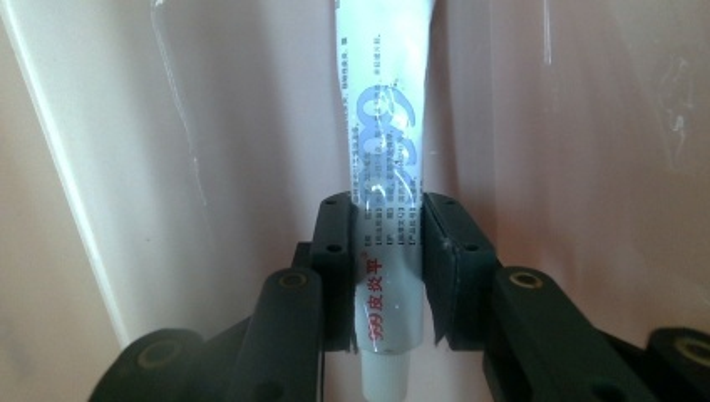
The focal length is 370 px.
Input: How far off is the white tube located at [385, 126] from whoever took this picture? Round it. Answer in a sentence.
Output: Seen from the camera, the white tube located at [385, 126] lies at a depth of 3 in.
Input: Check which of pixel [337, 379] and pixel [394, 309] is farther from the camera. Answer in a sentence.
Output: Between pixel [337, 379] and pixel [394, 309], the greater distance from the camera belongs to pixel [337, 379].
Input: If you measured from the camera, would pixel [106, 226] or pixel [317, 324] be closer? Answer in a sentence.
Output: Between pixel [106, 226] and pixel [317, 324], the lens is nearest to pixel [317, 324].
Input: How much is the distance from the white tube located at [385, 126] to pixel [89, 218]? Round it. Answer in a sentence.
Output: The segment joining the white tube located at [385, 126] and pixel [89, 218] has a length of 4 in.
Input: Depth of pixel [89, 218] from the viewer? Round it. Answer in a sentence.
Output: The estimated depth of pixel [89, 218] from the camera is 5 in.
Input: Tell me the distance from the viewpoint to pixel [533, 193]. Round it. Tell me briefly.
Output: Measured from the camera, pixel [533, 193] is 5 in away.
